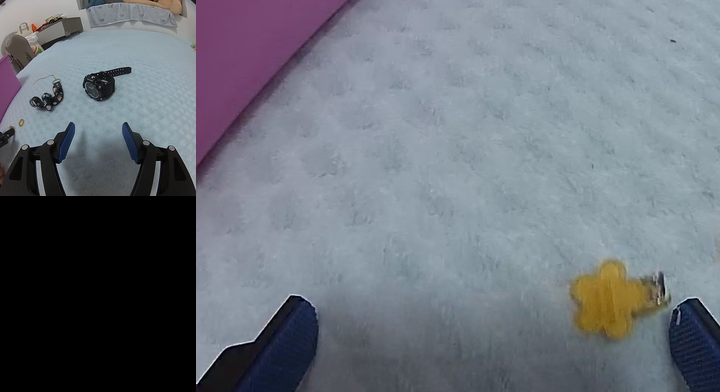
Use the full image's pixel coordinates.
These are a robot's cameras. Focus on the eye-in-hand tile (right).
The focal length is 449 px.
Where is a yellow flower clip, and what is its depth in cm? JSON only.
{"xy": [606, 307], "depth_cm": 11.1}
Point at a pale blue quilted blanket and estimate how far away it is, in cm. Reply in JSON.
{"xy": [495, 39], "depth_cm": 18.2}
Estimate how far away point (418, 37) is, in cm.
18.1
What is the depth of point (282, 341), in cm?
8.9
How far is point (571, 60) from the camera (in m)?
0.176
